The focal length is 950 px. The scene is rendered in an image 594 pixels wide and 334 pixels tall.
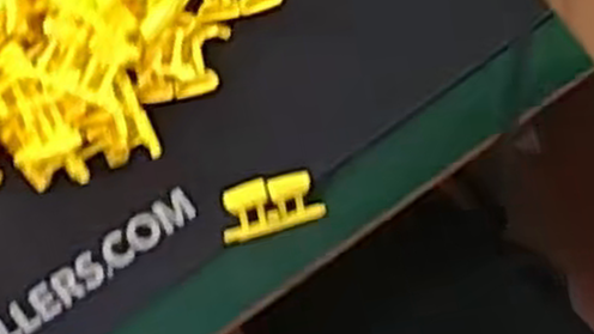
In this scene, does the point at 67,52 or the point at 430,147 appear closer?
the point at 67,52

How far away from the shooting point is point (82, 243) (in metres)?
0.426

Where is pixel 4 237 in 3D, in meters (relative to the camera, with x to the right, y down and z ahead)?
(-0.124, 0.030, 0.425)

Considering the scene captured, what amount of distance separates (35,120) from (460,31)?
0.193 metres

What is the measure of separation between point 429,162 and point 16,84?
19.2 centimetres

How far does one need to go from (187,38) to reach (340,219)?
0.124 m

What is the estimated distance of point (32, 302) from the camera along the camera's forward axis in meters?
0.426

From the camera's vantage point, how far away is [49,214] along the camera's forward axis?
1.392 ft

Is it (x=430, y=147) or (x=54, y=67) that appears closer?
(x=54, y=67)

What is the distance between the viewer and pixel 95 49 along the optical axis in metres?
0.395

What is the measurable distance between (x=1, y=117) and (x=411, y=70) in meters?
0.185

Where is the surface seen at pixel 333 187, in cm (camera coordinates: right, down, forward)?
(1.8, 1.0, 46.3)

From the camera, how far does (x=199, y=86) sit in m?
0.409

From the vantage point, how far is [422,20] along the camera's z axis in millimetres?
449

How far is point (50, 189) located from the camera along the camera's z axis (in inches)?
16.55

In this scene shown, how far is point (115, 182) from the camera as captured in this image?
423 mm

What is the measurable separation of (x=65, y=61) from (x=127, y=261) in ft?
0.297

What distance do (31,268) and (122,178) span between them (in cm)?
5.5

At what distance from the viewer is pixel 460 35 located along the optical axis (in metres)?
0.443

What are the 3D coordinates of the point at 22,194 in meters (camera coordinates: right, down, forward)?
(-0.117, 0.012, 0.424)

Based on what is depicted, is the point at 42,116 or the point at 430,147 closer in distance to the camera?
the point at 42,116
